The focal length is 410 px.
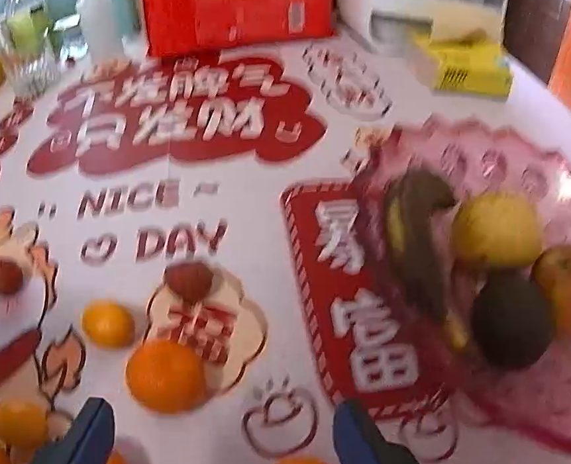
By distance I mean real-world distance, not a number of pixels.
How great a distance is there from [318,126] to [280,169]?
87 millimetres

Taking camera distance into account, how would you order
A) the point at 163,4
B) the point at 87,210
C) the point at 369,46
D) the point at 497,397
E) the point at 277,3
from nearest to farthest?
the point at 497,397
the point at 87,210
the point at 163,4
the point at 277,3
the point at 369,46

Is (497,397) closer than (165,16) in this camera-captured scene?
Yes

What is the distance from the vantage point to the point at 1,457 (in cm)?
15.9

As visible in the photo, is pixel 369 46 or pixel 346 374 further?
pixel 369 46

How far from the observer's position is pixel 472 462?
0.20m

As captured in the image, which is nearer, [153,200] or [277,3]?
[153,200]

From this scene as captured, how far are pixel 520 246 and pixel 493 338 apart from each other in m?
0.07

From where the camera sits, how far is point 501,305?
0.712ft

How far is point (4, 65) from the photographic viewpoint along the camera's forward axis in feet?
1.52

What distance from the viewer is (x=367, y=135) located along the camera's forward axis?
41.4cm

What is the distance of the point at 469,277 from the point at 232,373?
0.19 m

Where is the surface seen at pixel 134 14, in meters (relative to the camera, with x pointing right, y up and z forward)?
(-0.264, 0.427, 0.655)

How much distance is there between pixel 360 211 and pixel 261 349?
0.342 feet

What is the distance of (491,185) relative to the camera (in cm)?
32.4

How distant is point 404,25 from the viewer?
1.750 ft

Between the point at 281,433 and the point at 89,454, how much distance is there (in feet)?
0.50

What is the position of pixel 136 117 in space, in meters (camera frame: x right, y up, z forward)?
(-0.164, 0.136, 0.429)

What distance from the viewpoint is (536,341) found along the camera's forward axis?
20.1 cm

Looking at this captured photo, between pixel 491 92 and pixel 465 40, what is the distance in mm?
80

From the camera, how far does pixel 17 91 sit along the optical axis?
487mm

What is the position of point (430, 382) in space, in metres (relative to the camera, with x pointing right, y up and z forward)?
(0.096, -0.092, 0.235)

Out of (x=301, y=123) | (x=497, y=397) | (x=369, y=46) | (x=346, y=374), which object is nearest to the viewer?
(x=497, y=397)
